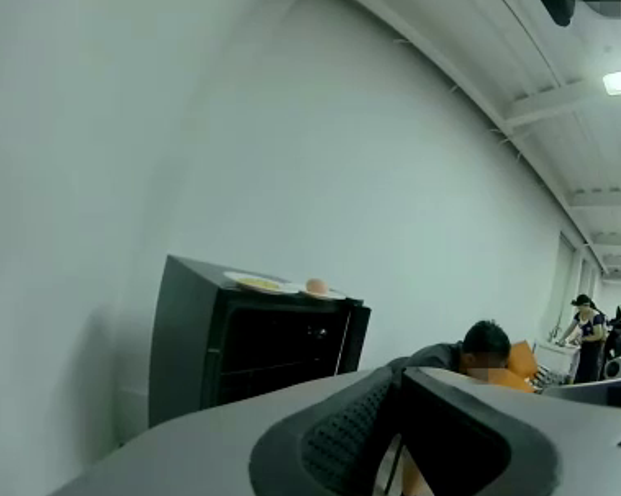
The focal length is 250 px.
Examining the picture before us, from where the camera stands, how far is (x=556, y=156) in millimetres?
1569

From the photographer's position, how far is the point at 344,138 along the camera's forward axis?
1.23 m

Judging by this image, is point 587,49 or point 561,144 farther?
point 561,144

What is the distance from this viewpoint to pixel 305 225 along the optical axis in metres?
1.21

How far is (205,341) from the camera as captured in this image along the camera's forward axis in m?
0.42

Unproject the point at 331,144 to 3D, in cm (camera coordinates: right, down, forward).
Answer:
(8.9, -52.2, 121.3)

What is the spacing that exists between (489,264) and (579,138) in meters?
1.49

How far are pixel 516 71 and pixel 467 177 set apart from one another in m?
0.91

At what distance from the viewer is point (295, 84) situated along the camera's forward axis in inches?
44.61

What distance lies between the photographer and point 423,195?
1.40 m

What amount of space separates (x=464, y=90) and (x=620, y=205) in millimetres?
2390

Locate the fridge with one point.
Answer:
[254,344]

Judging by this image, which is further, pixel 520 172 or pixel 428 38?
pixel 520 172

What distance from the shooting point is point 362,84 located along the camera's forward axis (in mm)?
1229

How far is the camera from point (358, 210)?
50.43 inches

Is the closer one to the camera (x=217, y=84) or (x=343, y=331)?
(x=343, y=331)

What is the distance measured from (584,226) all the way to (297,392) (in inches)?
178.28

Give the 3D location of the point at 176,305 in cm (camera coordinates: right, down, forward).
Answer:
(-30.2, 12.3, 55.1)
